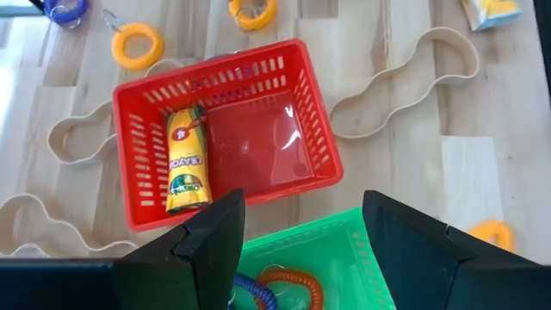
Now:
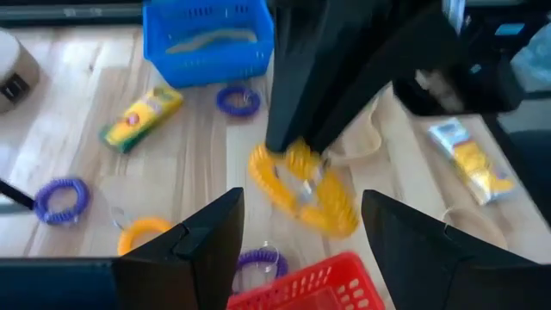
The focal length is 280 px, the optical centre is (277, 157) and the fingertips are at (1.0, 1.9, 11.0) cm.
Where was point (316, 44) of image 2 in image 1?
out of view
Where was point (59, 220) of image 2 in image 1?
[64, 18]
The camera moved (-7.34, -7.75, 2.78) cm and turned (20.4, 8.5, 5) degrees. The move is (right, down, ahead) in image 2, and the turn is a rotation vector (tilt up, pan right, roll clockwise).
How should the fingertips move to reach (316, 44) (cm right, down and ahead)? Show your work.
In image 1: out of view, so can't triangulate
Depth ≈ 9.3 cm
Right of the camera = (x − centre x) × depth ÷ focal length = (316 − 277) × 9.3 ÷ 280 = 1.3 cm
Down from the camera = (y − centre y) × depth ÷ focal length = (44 − 157) × 9.3 ÷ 280 = -3.8 cm
Offset = (right, down, depth) − fingertips = (1.3, -3.8, 9.3) − (1.0, 1.9, 11.0) = (0.3, -5.7, -1.7) cm
Between the fingers? no
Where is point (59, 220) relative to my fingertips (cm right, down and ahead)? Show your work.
In image 1: (64, 18)
Lens distortion: small
With the camera's turn undone = (64, 18) rotated by (-20.4, -8.5, -5) degrees = (9, 138)
Parallax in y = 138 − 220 = -82 px
Pixels from centre = 138 − 157 = -19 px
Depth = (focal length × move down − pixels from centre × move ahead) ÷ parallax = (280 × (-7.75) − (-19) × 2.78) ÷ (-82) = (-2170 − (-52.82)) ÷ (-82) = -2117.18 ÷ (-82) = 25.8 cm
Right of the camera ≈ -20.4 cm
Down from the camera ≈ 5.9 cm
Offset = (right, down, depth) − fingertips = (-20.4, 5.9, 25.8) − (1.0, 1.9, 11.0) = (-21.4, 4.0, 14.8) cm
Between the fingers? no
